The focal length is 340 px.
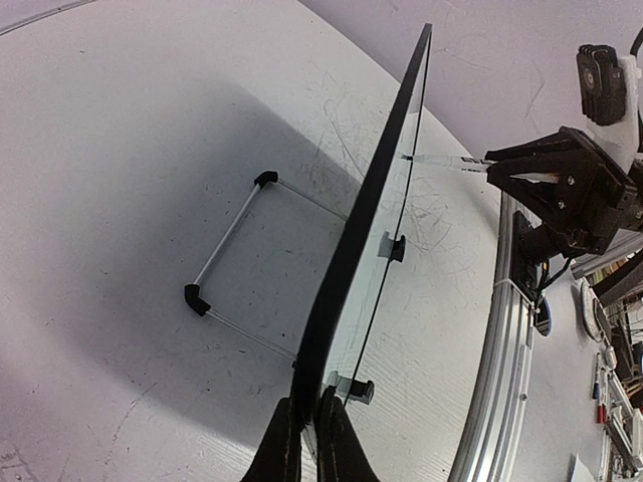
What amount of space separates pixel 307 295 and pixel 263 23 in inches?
17.55

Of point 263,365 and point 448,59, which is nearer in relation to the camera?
point 263,365

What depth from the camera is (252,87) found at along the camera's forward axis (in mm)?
394

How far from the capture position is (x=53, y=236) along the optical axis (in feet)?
0.686

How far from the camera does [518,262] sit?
1.638ft

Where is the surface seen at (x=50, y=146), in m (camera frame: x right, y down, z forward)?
(-0.231, -0.078, 0.234)

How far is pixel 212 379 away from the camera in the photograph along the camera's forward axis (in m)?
0.228

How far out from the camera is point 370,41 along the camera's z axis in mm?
613

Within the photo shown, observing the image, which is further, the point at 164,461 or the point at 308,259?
the point at 308,259

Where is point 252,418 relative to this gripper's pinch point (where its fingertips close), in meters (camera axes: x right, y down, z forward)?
(-0.045, 0.085, 0.134)

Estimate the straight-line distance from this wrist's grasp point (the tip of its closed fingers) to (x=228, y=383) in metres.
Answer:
0.162

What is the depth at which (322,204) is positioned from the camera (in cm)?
35.9

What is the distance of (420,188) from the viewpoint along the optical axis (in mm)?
475

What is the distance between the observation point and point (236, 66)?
1.305 ft

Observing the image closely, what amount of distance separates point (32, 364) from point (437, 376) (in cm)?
37.2

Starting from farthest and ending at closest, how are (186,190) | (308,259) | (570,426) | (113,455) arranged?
1. (570,426)
2. (308,259)
3. (186,190)
4. (113,455)

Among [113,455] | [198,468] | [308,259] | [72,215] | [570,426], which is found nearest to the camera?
[113,455]

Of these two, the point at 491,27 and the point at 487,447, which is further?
the point at 491,27

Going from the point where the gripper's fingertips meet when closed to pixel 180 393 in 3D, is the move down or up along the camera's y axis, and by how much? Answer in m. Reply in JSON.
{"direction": "down", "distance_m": 0.060}

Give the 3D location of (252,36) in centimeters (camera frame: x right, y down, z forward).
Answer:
(-8.9, -29.8, 45.0)

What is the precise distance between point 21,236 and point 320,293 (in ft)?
0.831

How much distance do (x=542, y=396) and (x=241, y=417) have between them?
47.2 centimetres

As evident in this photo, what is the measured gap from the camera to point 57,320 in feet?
0.615

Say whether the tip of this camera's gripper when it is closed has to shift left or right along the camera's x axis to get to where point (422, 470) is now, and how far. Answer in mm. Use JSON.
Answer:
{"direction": "right", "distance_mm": 109}

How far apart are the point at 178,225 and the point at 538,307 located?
1.779ft

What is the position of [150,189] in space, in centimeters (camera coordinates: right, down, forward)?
(-13.8, -3.9, 26.9)

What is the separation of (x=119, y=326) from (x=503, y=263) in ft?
1.751
